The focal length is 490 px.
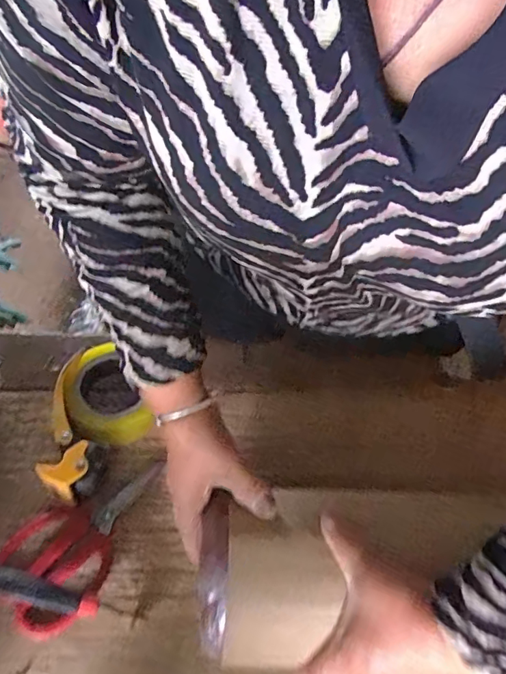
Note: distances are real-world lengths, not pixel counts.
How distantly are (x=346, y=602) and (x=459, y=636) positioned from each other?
8.7cm

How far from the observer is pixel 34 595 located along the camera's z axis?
1.418 feet

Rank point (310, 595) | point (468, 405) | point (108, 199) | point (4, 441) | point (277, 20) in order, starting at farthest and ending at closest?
point (468, 405) > point (4, 441) > point (310, 595) > point (108, 199) > point (277, 20)

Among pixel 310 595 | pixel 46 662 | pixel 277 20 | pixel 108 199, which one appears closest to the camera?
pixel 277 20

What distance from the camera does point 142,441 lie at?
1.861ft

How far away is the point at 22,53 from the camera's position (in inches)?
8.87

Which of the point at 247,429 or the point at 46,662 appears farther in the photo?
the point at 247,429

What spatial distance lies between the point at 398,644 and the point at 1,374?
0.491m

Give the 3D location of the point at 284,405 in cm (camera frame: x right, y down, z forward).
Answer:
(4.0, 8.6, 63.6)

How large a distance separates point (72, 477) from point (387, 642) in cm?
30.2

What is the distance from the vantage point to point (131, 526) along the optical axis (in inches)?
19.97

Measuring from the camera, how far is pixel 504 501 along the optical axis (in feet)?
1.848

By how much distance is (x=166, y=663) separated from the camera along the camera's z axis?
45.0 cm

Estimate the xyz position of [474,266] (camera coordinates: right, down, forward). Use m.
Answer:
(0.099, -0.032, 0.222)

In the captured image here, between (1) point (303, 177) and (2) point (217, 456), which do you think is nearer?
(1) point (303, 177)

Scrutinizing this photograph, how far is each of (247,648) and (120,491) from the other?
0.208 metres

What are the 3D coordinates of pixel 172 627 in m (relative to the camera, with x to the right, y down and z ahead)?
(-0.074, 0.265, 0.464)

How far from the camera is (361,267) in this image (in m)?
0.272

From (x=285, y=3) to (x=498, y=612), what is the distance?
0.335 metres

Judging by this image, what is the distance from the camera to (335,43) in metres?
0.172

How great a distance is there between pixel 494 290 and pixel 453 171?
0.247 feet

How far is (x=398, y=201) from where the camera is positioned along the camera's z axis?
21.3cm

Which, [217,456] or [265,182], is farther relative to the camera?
[217,456]
